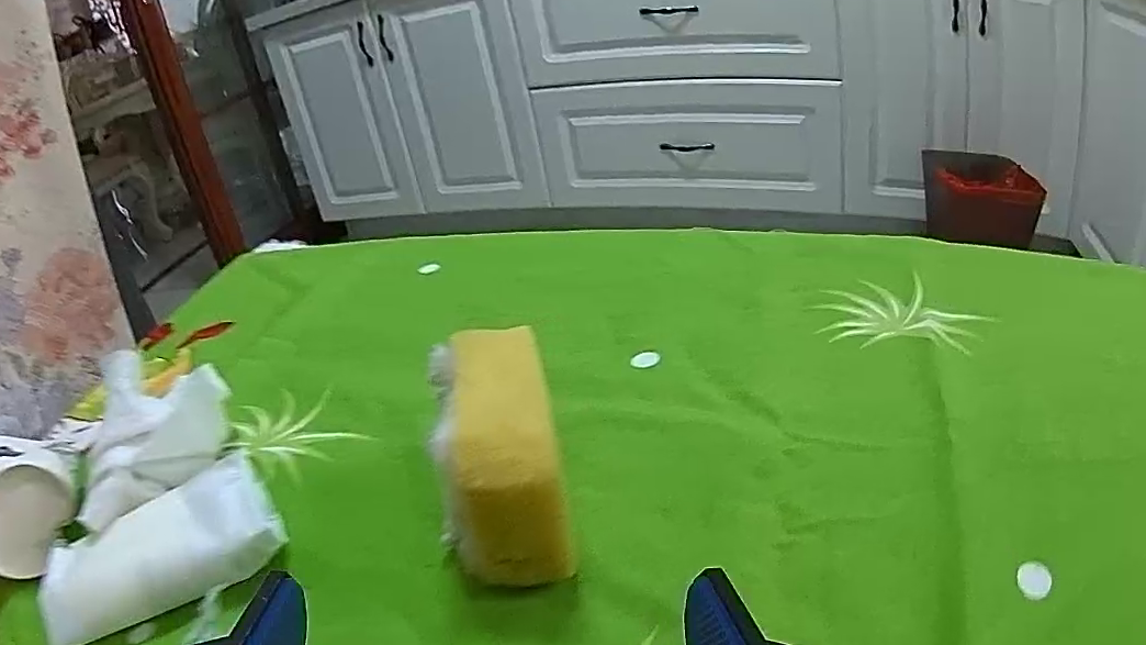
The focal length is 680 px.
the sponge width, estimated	0.029 meters
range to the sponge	0.156 meters
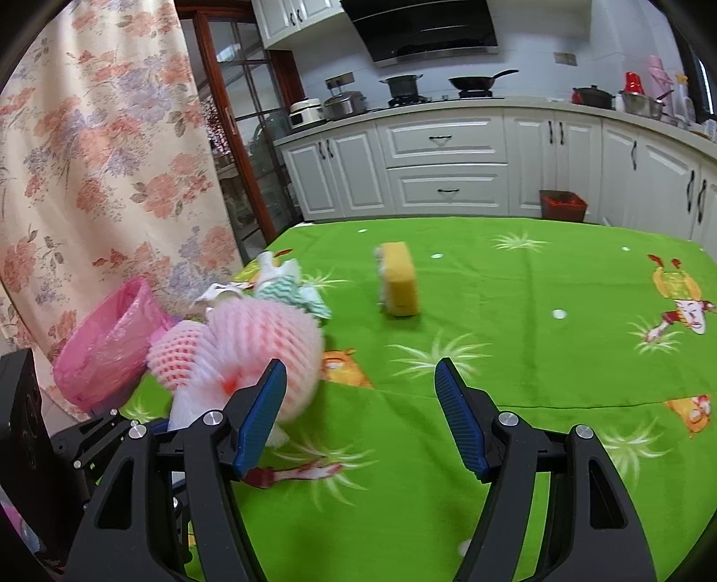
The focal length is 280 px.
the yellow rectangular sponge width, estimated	0.030 meters
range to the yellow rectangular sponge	0.224 meters
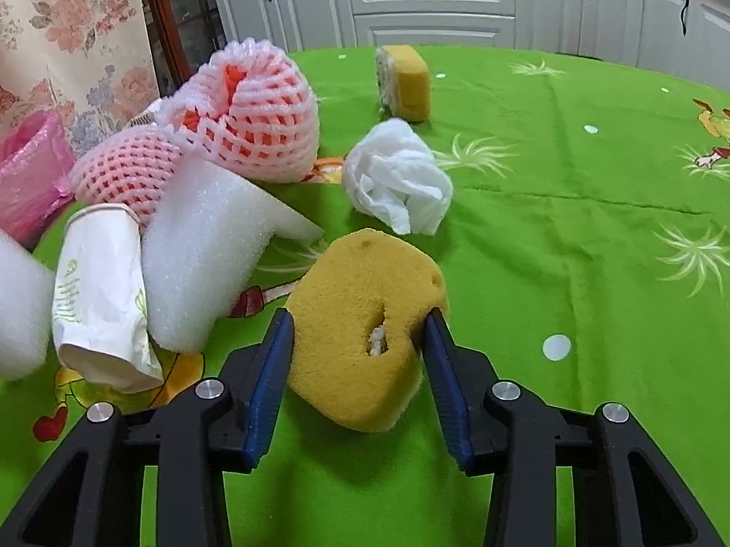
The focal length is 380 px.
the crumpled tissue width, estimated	0.058 meters
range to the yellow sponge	0.129 meters
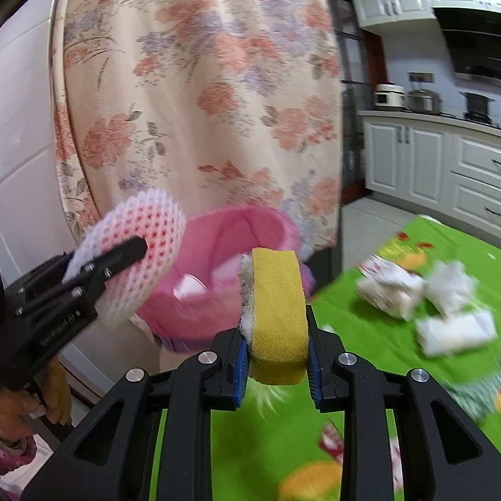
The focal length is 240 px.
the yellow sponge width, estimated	0.028 meters
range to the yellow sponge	0.100 meters
